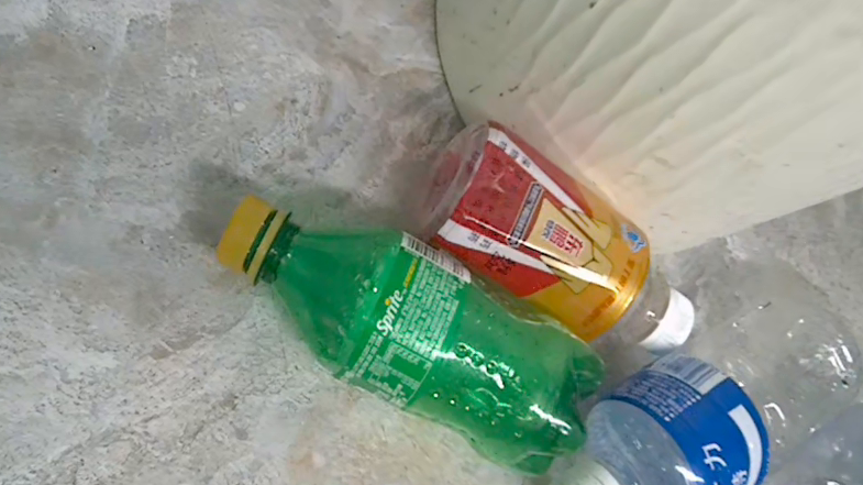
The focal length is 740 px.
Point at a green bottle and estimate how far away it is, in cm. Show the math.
Position in the image: (394, 315)
Edges: (229, 228), (579, 417)
Size in the image = √((579 − 229)² + (417 − 228)²) = 398 px
Real size ≈ 15.3 cm
Distance = focal length × real size / size in the image = 740 × 15.3 / 398 = 28.4 cm
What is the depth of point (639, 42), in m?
0.269
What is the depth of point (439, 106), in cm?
38.4
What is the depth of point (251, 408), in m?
0.311
